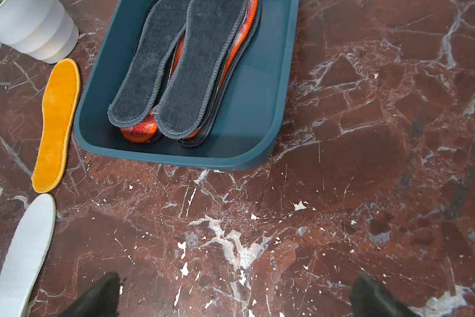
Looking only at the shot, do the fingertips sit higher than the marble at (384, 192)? No.
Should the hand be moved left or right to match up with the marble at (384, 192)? Right.
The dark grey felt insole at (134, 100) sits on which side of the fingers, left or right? Left.
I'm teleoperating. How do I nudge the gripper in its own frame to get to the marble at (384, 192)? Right: 14.6 centimeters; down: 4.9 centimeters; forward: 12.6 centimeters.
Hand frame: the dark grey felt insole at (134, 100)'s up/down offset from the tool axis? Up: 0.7 centimeters.
